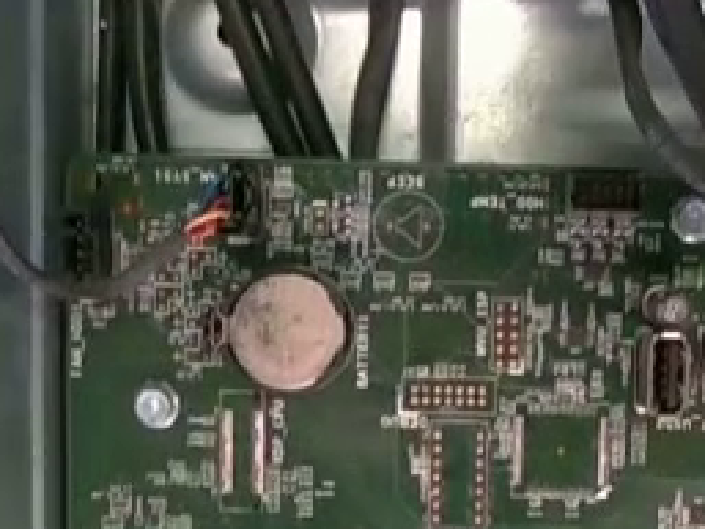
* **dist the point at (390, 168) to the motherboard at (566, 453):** 60 mm
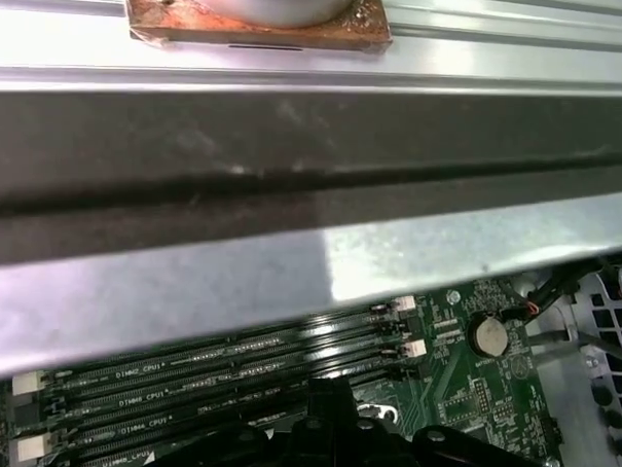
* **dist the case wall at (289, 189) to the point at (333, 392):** 116 mm
